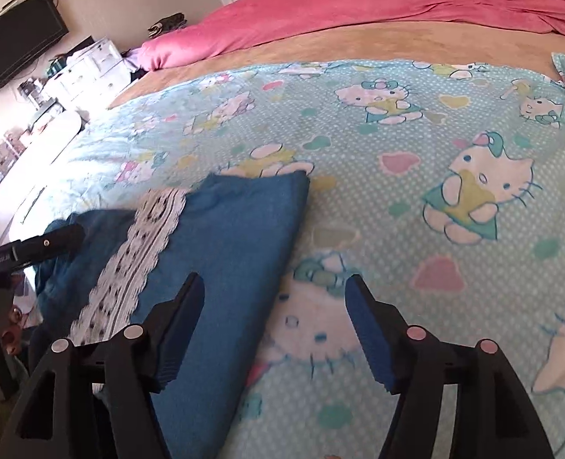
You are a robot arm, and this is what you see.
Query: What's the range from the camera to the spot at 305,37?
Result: about 21.2 inches
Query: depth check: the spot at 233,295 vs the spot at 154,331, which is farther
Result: the spot at 233,295
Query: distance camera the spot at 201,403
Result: about 5.3 inches
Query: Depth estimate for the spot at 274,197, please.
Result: about 7.9 inches
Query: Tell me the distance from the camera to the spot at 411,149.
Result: about 8.8 inches
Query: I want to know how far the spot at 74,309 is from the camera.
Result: about 8.2 inches
